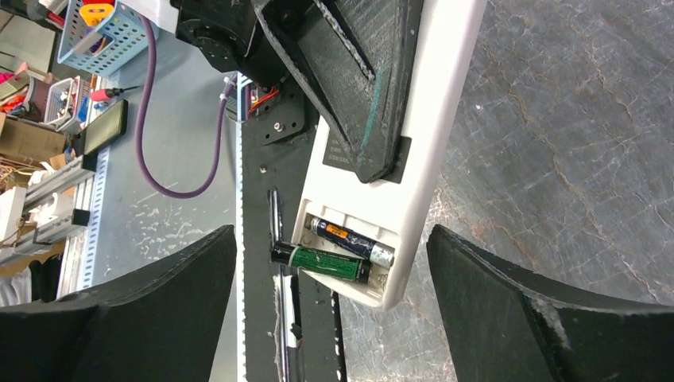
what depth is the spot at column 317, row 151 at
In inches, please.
5.7 in

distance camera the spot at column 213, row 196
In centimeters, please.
45.1 cm

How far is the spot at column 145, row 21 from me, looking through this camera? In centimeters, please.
32.4 cm

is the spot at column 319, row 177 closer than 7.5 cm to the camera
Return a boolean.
false

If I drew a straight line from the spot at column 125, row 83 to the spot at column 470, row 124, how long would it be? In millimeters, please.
676 mm

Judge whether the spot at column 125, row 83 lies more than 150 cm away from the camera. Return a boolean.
false

